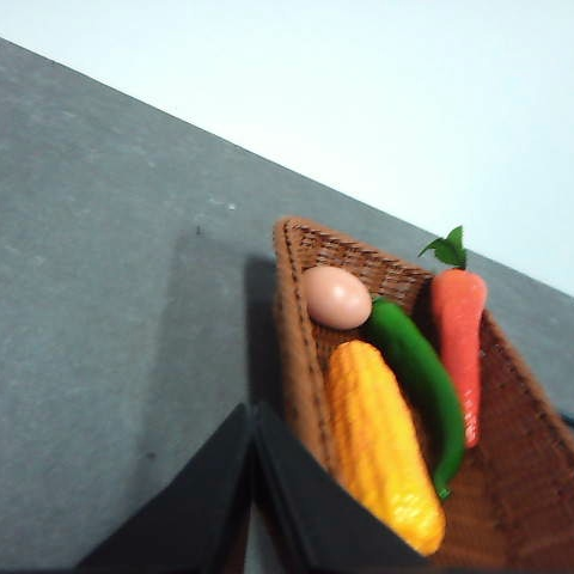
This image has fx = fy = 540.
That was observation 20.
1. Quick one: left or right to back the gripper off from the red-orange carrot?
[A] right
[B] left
B
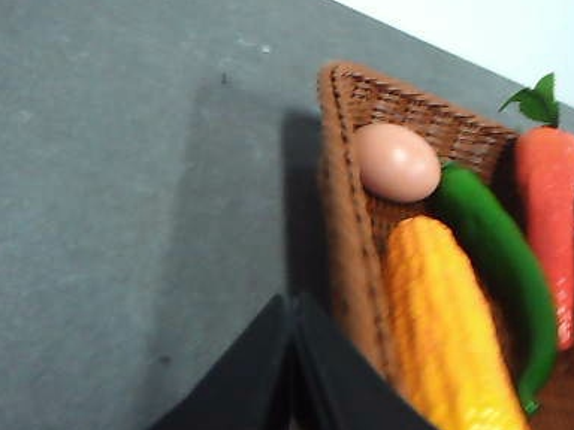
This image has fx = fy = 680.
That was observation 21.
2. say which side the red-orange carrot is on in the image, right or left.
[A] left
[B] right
B
